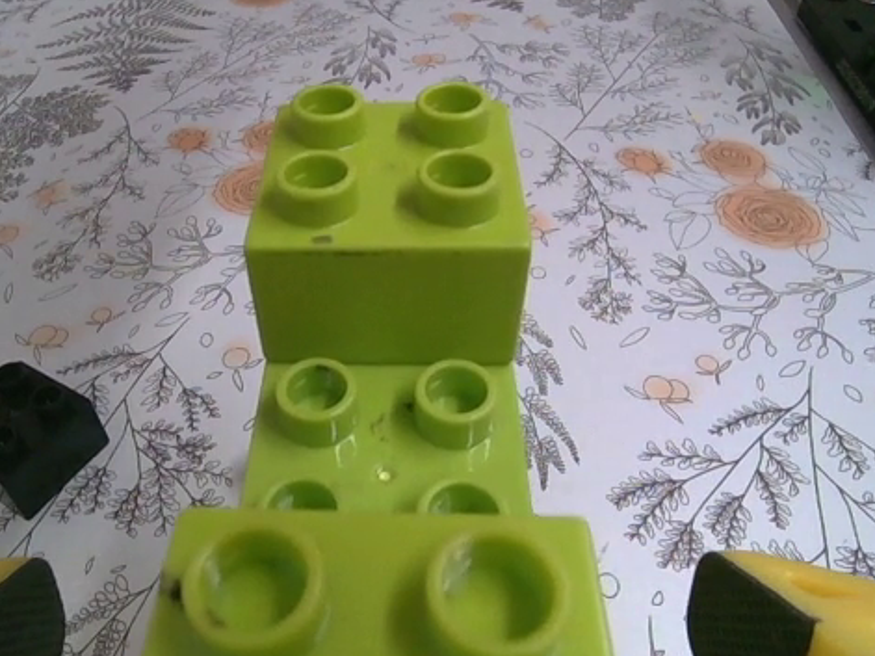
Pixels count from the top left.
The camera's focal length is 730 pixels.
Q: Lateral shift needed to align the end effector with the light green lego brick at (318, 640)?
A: Left by 0.5 cm.
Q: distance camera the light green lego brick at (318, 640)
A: 6.4 cm.
